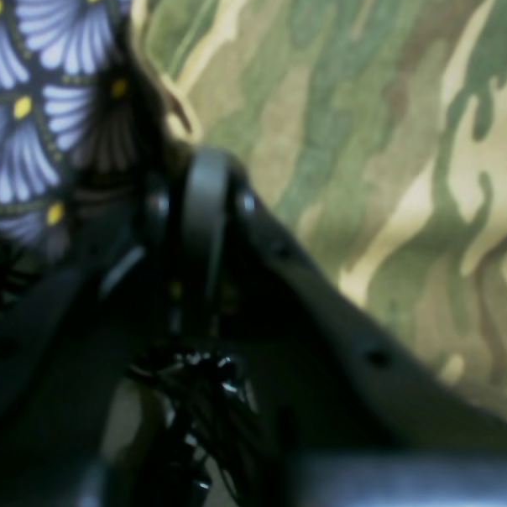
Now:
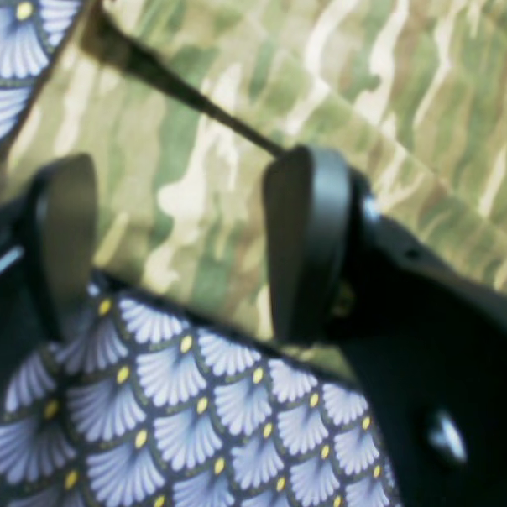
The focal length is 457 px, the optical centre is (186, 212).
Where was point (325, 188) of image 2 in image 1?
moved
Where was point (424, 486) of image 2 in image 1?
on the gripper
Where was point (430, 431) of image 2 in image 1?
on the gripper
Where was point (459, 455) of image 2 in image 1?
on the gripper
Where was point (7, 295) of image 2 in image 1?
on the gripper
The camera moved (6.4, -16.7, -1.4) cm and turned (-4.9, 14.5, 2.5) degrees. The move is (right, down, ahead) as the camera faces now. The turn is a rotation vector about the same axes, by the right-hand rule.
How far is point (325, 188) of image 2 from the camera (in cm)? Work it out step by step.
Same point in image 1: it moved, so can't triangulate
Estimated depth: about 8.4 cm
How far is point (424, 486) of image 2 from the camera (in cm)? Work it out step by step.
Same point in image 1: it moves with the camera, so can't triangulate
Estimated depth: about 7.3 cm
